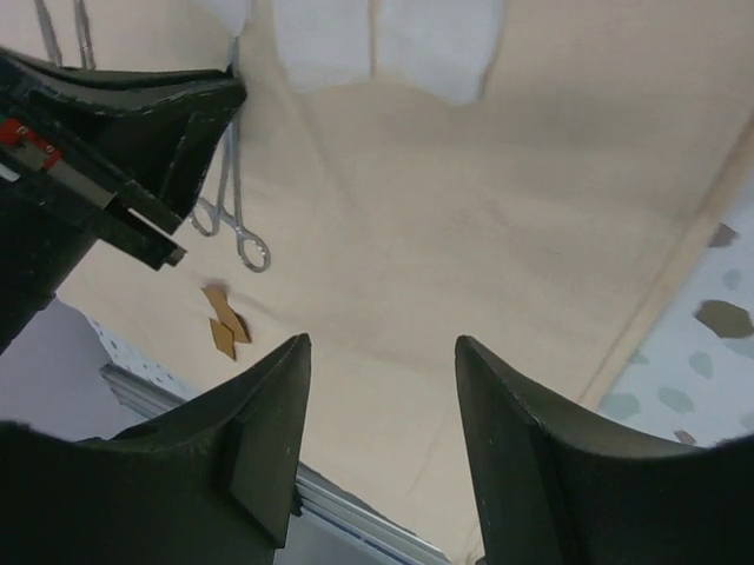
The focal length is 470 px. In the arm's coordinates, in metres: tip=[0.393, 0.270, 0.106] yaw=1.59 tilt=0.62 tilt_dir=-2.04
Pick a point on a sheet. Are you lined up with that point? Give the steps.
Sheet: pixel (516, 218)
Spot straight below the gripper: (488, 235)
Error right in the picture ≈ 0.011 m
Error up in the picture ≈ 0.012 m
Picture right, in the arm's axes = (cos(yaw), sin(yaw)) = (cos(1.59), sin(1.59)) = (-0.019, 1.000)
Picture up, in the arm's axes = (-sin(yaw), cos(yaw)) = (-1.000, -0.019)
Move = error right · picture right + error up · picture up = 0.011 · (-0.019, 1.000) + 0.012 · (-1.000, -0.019) = (-0.012, 0.011) m
Target = tip + move = (0.393, 0.270) + (-0.012, 0.011) = (0.381, 0.281) m
Length of the move = √((-0.012)² + 0.011²) = 0.016 m
Lined up (within 0.02 m)? 0.016 < 0.02, so yes
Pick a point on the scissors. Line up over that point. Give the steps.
Scissors: pixel (218, 214)
Spot straight below the gripper: (488, 235)
Error right in the picture ≈ -0.193 m
Error up in the picture ≈ -0.037 m (as if seen from straight overhead; perspective puts the point's pixel above the landing spot)
Picture right, in the arm's axes = (cos(yaw), sin(yaw)) = (cos(1.59), sin(1.59)) = (-0.019, 1.000)
Picture up, in the arm's axes = (-sin(yaw), cos(yaw)) = (-1.000, -0.019)
Move = error right · picture right + error up · picture up = -0.193 · (-0.019, 1.000) + (-0.037) · (-1.000, -0.019) = (0.041, -0.192) m
Target = tip + move = (0.393, 0.270) + (0.041, -0.192) = (0.434, 0.078) m
Length of the move = √(0.041² + (-0.192)²) = 0.196 m
Lined up before the move (within 0.02 m)? 0.196 ≥ 0.02, so no
